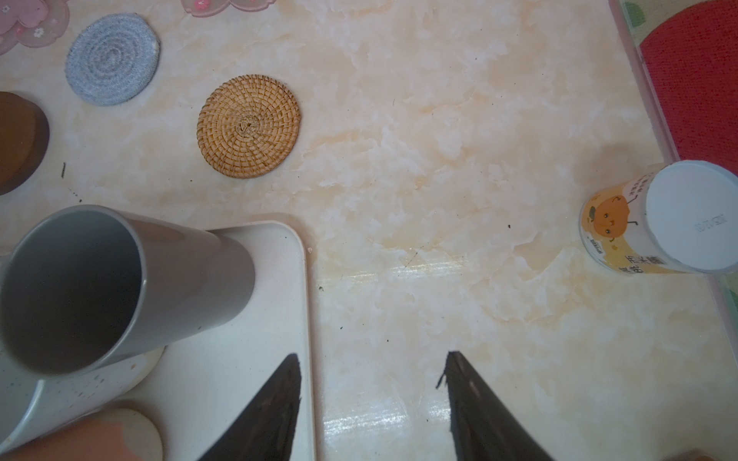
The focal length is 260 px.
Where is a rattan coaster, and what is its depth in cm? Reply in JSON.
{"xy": [250, 114], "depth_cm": 27.0}
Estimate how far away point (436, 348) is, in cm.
22.5
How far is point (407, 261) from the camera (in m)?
0.240
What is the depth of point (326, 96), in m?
0.275
